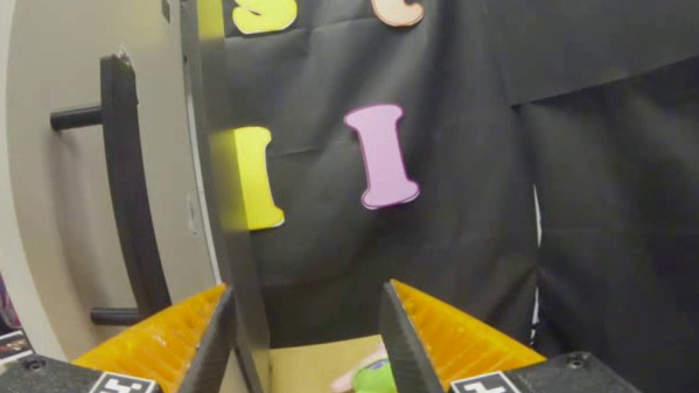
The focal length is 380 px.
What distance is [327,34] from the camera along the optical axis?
103.2 cm

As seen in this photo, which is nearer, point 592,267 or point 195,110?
point 195,110

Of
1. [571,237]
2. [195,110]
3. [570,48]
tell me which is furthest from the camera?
[571,237]

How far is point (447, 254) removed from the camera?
3.652ft

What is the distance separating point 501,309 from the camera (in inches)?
45.84

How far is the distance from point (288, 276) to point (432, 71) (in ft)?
2.657

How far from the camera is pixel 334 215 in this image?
3.518ft

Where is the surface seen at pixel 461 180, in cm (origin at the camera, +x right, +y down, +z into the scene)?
(33.4, -4.7, 108.3)

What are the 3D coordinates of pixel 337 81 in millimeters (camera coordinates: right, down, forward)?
(-30, -379, 1042)

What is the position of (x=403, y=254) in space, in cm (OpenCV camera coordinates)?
(16.1, 19.9, 110.3)

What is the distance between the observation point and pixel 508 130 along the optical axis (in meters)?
1.067

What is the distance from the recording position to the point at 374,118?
1.041m

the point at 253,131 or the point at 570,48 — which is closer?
the point at 570,48

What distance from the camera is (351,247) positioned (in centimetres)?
108.7

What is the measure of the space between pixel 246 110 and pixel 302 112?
168 millimetres

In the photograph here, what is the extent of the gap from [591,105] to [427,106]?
47.5cm

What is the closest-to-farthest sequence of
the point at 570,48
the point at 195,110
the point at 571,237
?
the point at 195,110 → the point at 570,48 → the point at 571,237

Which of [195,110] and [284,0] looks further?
[284,0]

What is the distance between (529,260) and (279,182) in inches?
33.57

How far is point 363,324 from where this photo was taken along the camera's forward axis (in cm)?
113.3

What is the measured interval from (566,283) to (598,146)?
494 mm

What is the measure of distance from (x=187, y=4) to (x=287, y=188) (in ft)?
2.303

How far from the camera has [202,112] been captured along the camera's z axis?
425mm
